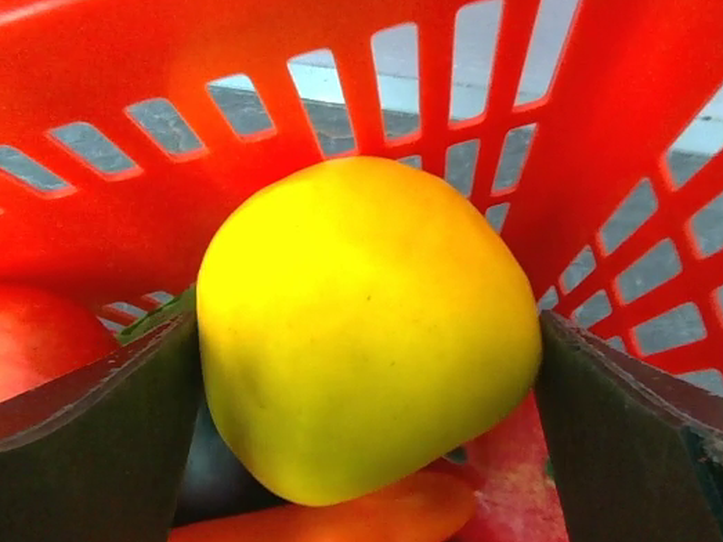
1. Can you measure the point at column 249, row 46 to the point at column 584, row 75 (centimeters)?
7.2
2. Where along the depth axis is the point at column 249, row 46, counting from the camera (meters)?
0.099
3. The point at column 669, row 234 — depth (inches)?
5.4
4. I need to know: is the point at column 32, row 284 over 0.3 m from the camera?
No
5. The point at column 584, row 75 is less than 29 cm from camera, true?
Yes
